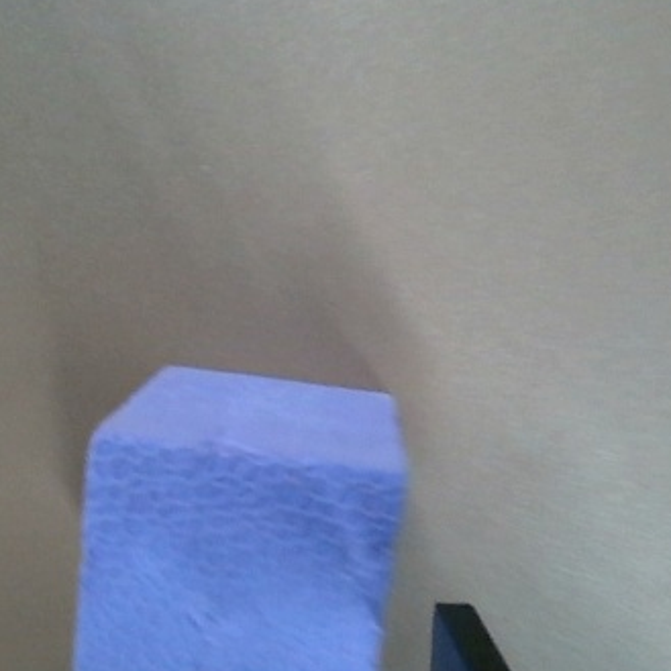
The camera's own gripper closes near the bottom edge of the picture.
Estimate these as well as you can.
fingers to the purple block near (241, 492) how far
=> 0.041 m.
